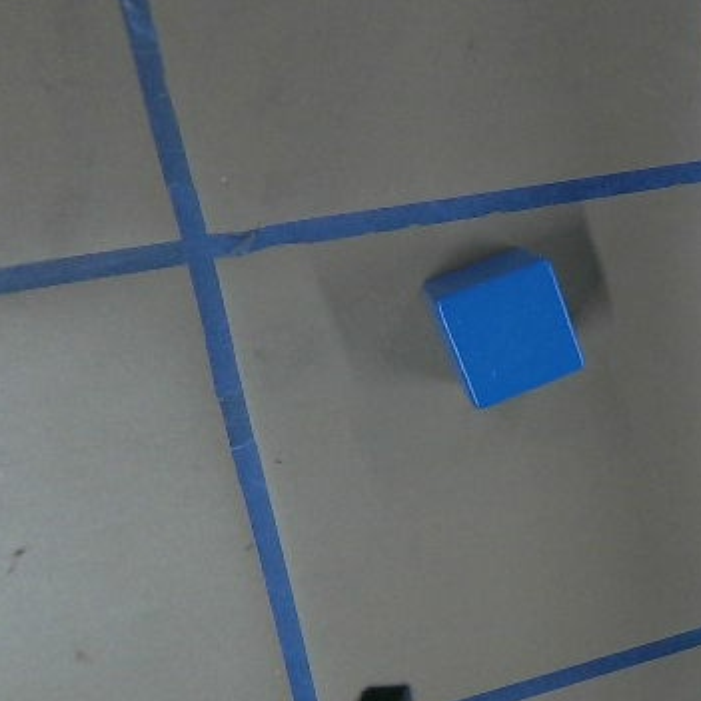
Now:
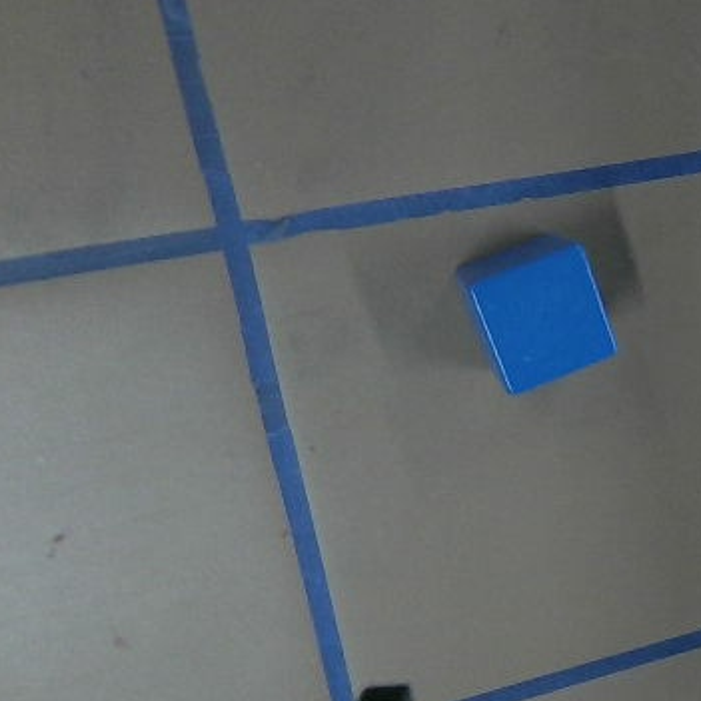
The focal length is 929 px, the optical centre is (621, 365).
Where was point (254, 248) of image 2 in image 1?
[220, 262]
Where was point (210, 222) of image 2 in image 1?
[175, 236]
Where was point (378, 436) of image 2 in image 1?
[345, 449]
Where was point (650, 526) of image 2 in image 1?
[618, 536]
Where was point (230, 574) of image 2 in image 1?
[196, 587]
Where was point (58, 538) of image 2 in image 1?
[21, 553]
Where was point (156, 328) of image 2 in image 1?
[120, 342]
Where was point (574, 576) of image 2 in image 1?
[542, 586]
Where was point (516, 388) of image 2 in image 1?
[483, 402]
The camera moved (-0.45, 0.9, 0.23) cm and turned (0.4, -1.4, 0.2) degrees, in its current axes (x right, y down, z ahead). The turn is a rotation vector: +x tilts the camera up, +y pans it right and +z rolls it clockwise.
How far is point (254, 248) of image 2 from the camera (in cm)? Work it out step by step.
Match in image 1: (220, 262)
Lens distortion: small
Corrected for the turn = (220, 262) rotated by (-0.4, 1.4, -0.2) degrees = (247, 271)
Shift in y = 271 - 248 = 23 px
Pixels from centre = 271 - 365 = -94 px
Depth = (focal length * move down - pixels from centre * move ahead) / shift = (929 * 0.9 - (-94) * 0.23) / 23 = (836.1 - (-21.62)) / 23 = 857.72 / 23 = 37.3 cm
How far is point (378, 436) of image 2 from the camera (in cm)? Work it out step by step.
Match in image 1: (345, 449)
Lens distortion: small
Corrected for the turn = (345, 449) rotated by (-0.4, 1.4, -0.2) degrees = (370, 456)
Shift in y = 456 - 436 = 20 px
Pixels from centre = 456 - 365 = 91 px
Depth = (focal length * move down - pixels from centre * move ahead) / shift = (929 * 0.9 - 91 * 0.23) / 20 = (836.1 - 20.93) / 20 = 815.17 / 20 = 40.8 cm
